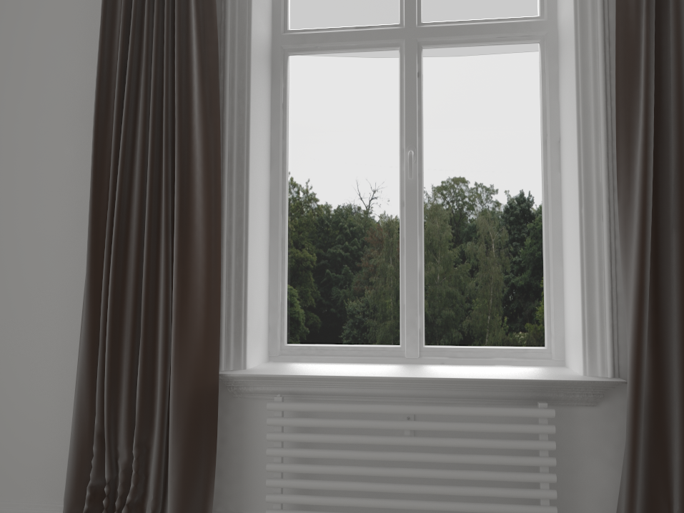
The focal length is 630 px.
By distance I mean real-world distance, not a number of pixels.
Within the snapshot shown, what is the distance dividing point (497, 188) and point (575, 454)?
0.99 m

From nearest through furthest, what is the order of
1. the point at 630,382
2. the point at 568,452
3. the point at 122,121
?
the point at 630,382, the point at 568,452, the point at 122,121

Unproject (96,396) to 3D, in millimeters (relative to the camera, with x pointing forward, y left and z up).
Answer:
(2101, 806, -459)

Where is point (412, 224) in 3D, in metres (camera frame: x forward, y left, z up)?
(2.42, -0.27, 0.12)

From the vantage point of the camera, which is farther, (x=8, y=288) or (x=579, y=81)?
(x=8, y=288)

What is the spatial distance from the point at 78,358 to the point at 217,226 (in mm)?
684

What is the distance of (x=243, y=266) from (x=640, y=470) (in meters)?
1.38

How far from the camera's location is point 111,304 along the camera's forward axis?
6.81 feet

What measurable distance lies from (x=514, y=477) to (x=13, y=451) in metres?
1.71

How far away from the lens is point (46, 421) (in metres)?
2.24

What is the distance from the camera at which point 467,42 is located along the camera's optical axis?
245cm

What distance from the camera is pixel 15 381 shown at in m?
2.27

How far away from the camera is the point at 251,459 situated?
2128 mm

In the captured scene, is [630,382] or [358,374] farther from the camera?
[358,374]

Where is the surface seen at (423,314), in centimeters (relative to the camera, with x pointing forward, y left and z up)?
(241, -31, -22)

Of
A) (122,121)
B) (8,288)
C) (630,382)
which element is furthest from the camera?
(8,288)

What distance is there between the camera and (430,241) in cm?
244

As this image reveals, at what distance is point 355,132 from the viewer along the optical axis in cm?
251

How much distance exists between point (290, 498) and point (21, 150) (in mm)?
1563

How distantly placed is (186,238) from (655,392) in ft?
4.99

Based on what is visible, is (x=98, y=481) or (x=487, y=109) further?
(x=487, y=109)

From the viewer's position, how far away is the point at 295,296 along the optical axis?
2.51 m

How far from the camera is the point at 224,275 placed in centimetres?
218
